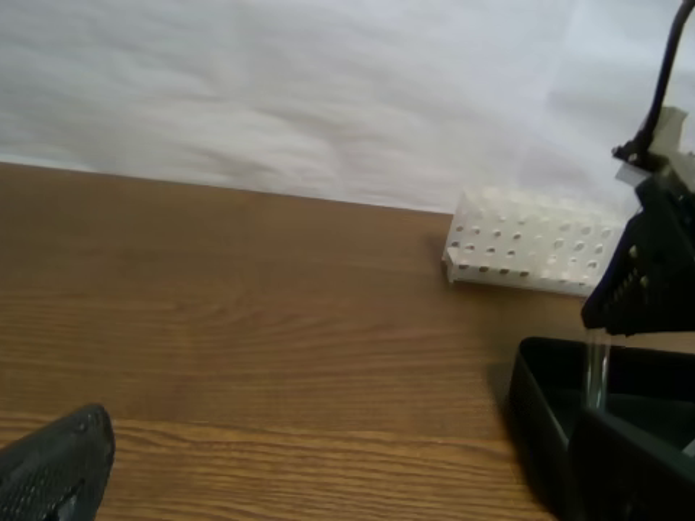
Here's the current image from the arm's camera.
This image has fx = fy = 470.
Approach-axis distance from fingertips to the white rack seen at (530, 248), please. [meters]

Approximately 0.375 meters

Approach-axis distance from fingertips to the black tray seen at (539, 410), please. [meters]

Approximately 0.167 meters

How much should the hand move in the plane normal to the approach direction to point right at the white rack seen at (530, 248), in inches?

6.8 inches to the right / 5.0 inches down

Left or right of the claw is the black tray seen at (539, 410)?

Right

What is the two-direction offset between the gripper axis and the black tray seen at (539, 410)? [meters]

0.121 meters to the right / 0.149 meters down

